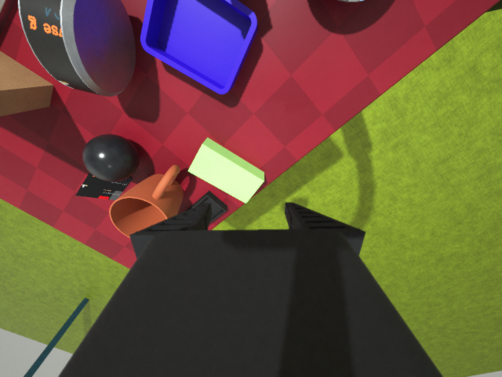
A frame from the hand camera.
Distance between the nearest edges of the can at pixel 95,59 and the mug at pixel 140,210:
3.4 inches
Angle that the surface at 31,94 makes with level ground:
90°
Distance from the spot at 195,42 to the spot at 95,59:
3.5 inches
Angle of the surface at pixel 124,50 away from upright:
0°
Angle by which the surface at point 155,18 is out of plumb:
0°
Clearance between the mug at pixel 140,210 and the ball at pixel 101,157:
0.5 inches
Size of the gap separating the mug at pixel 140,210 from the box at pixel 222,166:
0.4 inches
